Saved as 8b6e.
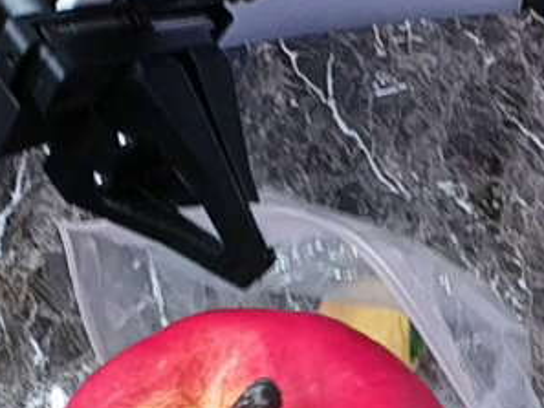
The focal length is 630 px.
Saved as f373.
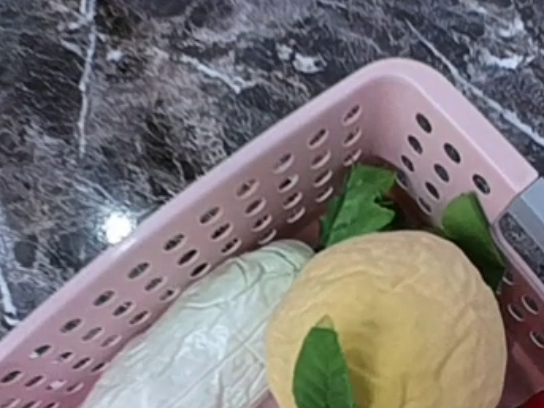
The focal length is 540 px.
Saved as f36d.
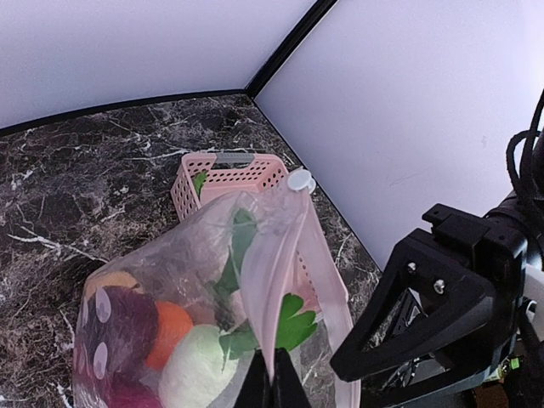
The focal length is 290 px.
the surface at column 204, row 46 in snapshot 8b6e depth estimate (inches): 8.4
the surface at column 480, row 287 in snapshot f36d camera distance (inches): 3.7
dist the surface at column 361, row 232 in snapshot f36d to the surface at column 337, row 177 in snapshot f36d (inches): 6.6
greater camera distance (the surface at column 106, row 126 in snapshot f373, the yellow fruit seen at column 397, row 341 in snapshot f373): surface at column 106, row 126 in snapshot f373
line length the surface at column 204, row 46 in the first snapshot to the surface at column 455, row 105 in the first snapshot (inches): 19.3
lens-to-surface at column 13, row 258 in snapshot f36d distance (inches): 10.5
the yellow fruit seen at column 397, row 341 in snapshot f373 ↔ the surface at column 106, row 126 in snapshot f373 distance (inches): 8.1
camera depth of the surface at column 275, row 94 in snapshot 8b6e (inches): 26.8
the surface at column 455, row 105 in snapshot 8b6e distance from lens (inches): 25.6
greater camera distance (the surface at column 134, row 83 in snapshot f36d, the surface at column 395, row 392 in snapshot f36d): surface at column 134, row 83 in snapshot f36d
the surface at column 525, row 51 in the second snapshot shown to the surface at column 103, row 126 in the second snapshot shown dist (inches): 9.1
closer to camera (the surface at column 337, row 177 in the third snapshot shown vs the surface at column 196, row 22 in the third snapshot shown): surface at column 196, row 22 in the third snapshot shown
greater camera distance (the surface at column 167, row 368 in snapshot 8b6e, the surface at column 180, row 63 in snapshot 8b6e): surface at column 180, row 63 in snapshot 8b6e
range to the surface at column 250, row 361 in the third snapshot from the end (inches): 3.6
